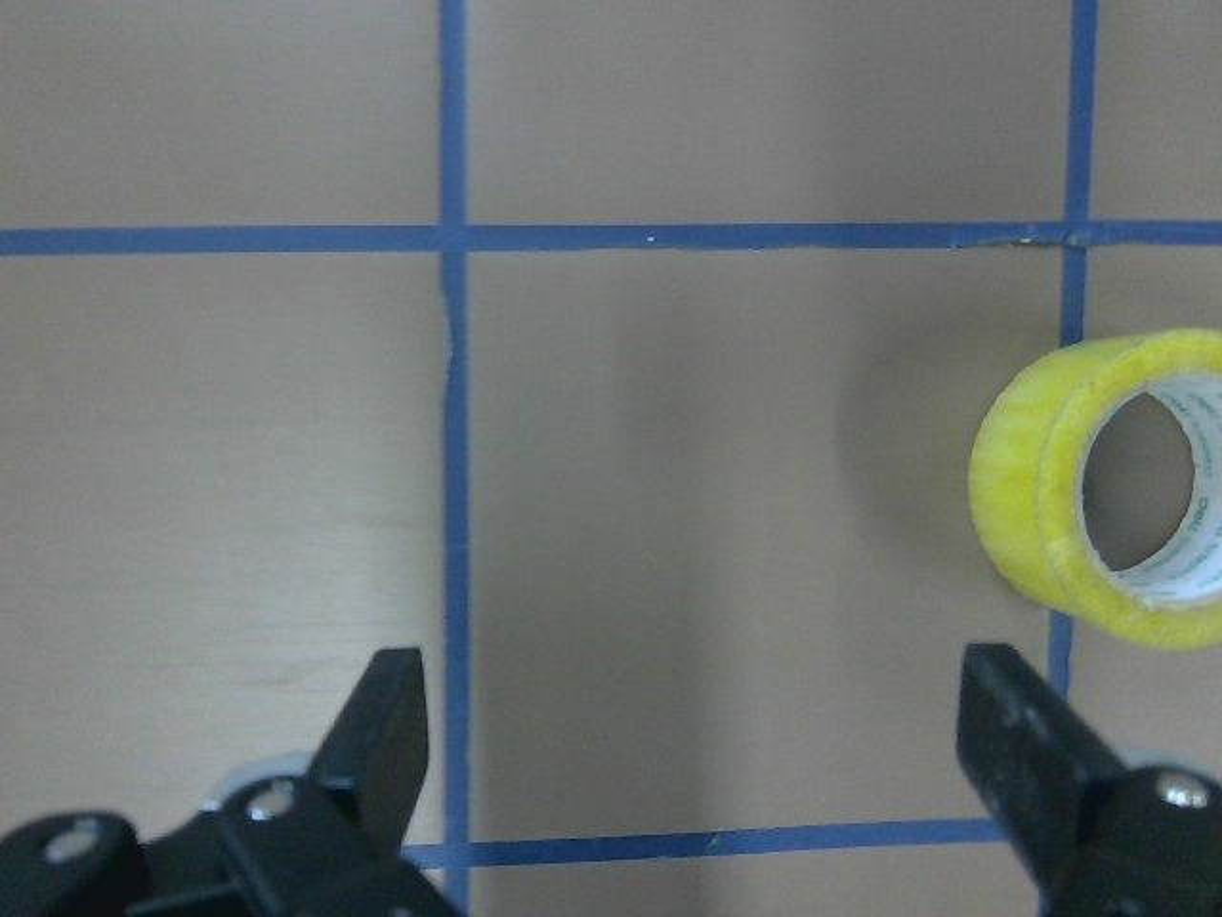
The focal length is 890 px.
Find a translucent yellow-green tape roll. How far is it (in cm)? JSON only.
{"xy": [1037, 434], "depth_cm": 31.3}
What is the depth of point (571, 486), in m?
0.346
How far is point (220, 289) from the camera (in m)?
0.335
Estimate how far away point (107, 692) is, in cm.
33.9
